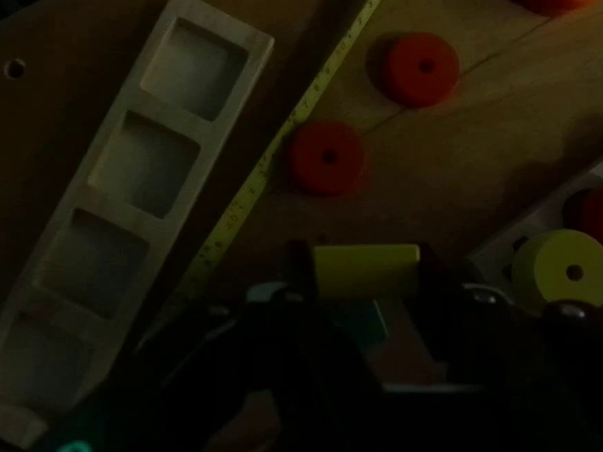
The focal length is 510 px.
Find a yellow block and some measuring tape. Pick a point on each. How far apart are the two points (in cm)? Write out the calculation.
Yellow block: pixel (368, 271), depth: about 15.1 cm
Measuring tape: pixel (202, 267), depth: about 23.9 cm
Offset in the image plane: about 6.2 cm
Depth offset = 23.9 - 15.1 = 8.8 cm
Straight-line distance = sqrt(offset in the image plane^2 + depth offset^2) = sqrt(6.2^2 + 8.8^2) = 10.8 cm
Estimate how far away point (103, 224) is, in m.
0.237
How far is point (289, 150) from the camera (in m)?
0.244
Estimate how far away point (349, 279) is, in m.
0.151
